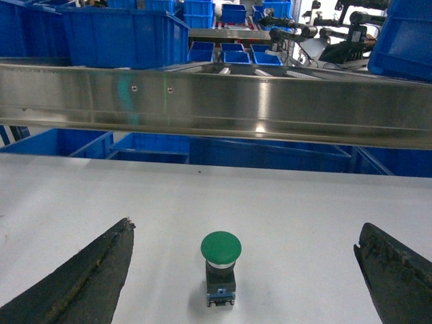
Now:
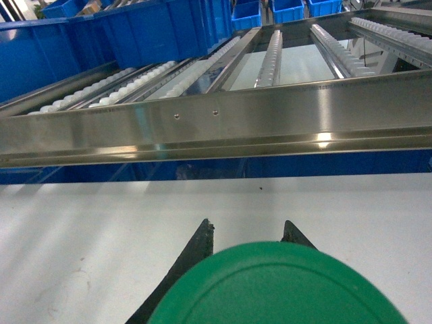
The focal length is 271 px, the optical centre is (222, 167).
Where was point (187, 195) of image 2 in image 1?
[128, 171]
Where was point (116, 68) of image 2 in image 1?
[68, 64]
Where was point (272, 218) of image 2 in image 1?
[207, 193]
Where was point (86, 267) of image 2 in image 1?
[5, 223]
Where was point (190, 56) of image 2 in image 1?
[146, 67]
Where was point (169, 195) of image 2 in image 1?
[109, 170]
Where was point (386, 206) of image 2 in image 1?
[301, 190]
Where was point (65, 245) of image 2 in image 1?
out of view
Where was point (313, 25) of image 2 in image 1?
[256, 70]
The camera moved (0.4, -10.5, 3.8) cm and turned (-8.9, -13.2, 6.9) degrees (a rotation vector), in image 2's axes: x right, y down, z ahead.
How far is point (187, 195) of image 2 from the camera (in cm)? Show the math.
Same point in image 1: (128, 171)
Lens distortion: small
Corrected for the turn = (128, 171) rotated by (8.9, 13.2, -6.9) degrees = (192, 137)
Disparity in y = 137 - 195 = -58 px
Pixels from centre = 137 - 167 = -30 px
Depth = (focal length · move down - pixels from centre · move ahead) / disparity = (271 · (-10.5) - (-30) · 3.8) / (-58) = (-2845.5 - (-114)) / (-58) = -2731.5 / (-58) = 47.1 cm
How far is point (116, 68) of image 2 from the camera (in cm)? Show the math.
Same point in image 1: (68, 64)
Lens distortion: small
Corrected for the turn = (68, 64) rotated by (8.9, 13.2, -6.9) degrees = (122, 42)
Disparity in y = 42 - 68 = -26 px
Pixels from centre = 42 - 167 = -125 px
Depth = (focal length · move down - pixels from centre · move ahead) / disparity = (271 · (-10.5) - (-125) · 3.8) / (-26) = (-2845.5 - (-475)) / (-26) = -2370.5 / (-26) = 91.2 cm
